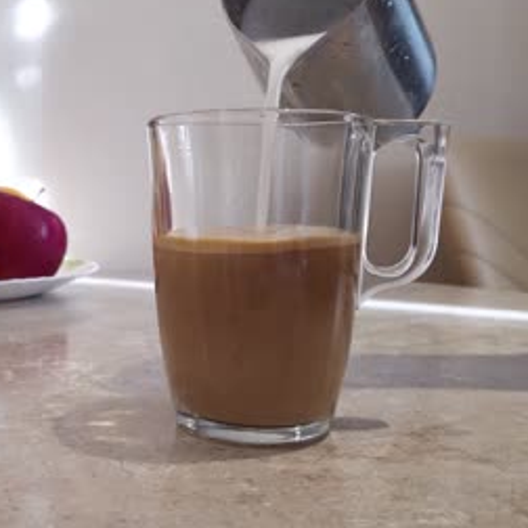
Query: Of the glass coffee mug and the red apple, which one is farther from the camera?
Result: The red apple.
